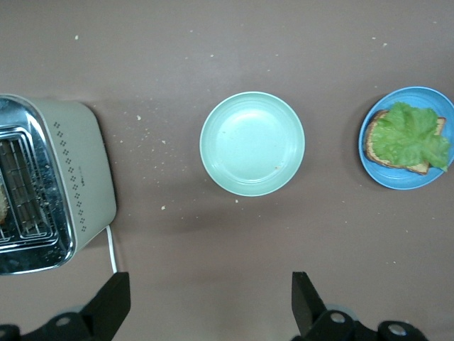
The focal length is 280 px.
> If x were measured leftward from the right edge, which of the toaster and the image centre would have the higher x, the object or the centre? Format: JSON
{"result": "the object"}
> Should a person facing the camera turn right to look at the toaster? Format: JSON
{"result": "yes"}
